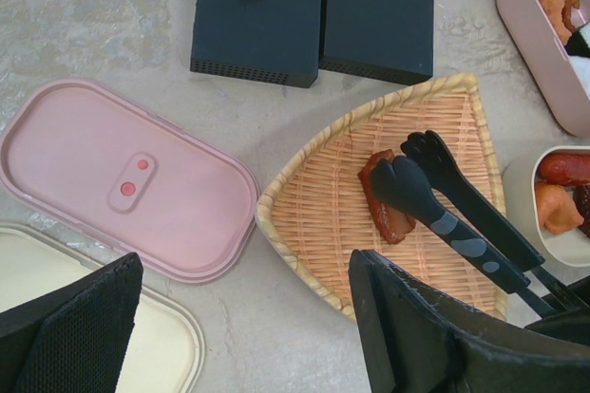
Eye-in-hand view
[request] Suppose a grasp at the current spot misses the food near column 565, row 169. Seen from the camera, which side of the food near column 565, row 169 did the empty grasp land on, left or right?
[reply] left
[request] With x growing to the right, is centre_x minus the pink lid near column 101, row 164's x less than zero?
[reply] no
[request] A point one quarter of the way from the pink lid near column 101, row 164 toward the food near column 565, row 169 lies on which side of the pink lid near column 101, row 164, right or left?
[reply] right
